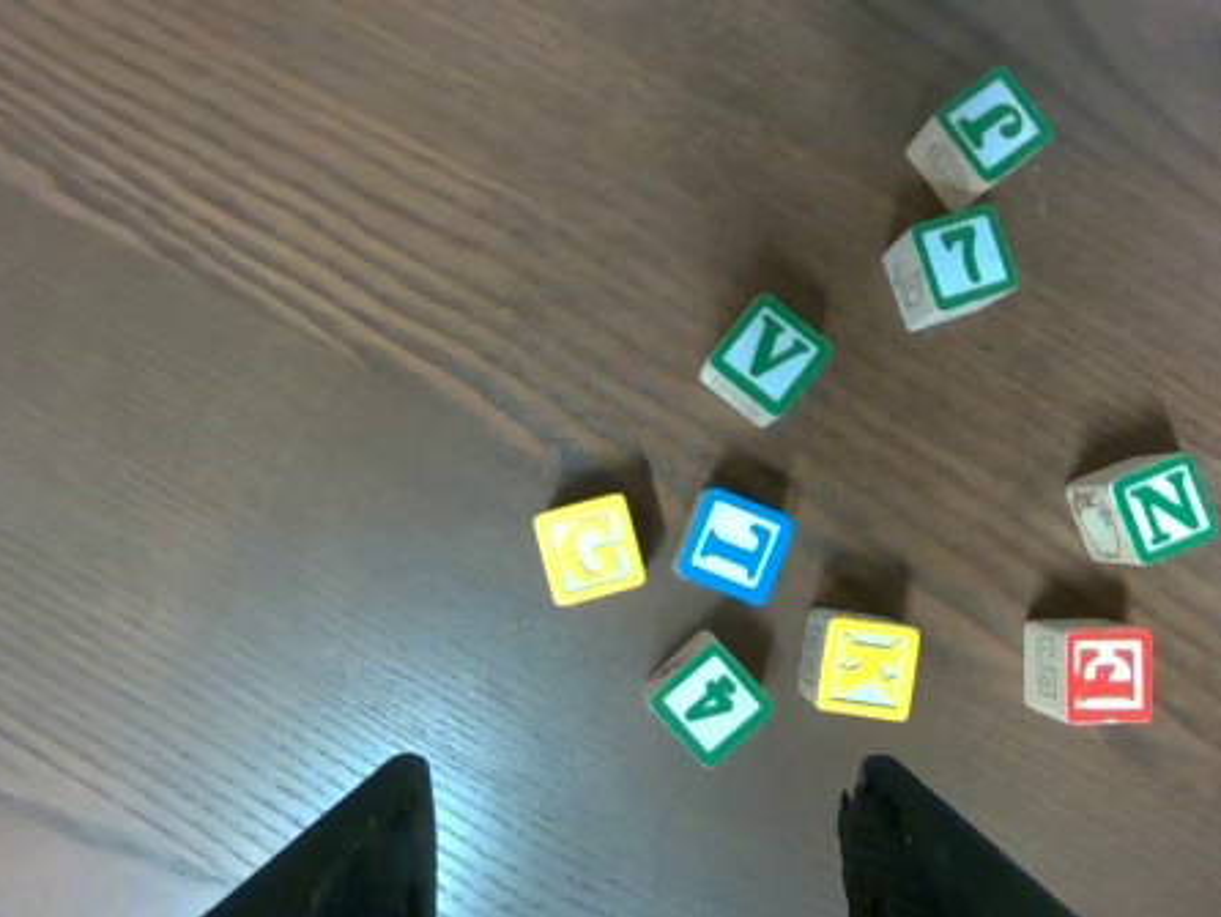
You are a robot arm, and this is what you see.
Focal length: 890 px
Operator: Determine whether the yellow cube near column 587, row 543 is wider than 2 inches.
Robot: No.
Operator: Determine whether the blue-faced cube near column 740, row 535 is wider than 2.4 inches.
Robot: No.
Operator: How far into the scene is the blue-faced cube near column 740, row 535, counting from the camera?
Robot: 284 millimetres.
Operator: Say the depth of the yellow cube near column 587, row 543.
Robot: 283 millimetres.
